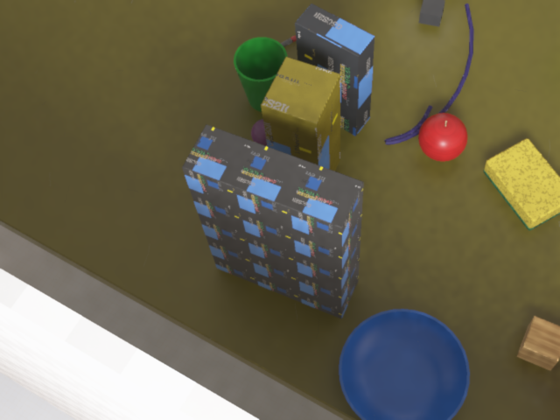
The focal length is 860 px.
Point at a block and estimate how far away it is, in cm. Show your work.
Location: (541, 344)
Opposite edges: (534, 363), (551, 323)
Size in the image = √((551 - 534)² + (363 - 323)²) = 43 px
True size ≈ 5.2 cm
Depth = focal length · true size / size in the image = 860 · 5.2 / 43 = 104.0 cm
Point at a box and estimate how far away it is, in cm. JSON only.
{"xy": [277, 219], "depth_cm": 86.4}
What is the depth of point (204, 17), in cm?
127.5
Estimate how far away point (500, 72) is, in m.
1.200
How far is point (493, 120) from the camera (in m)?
1.167
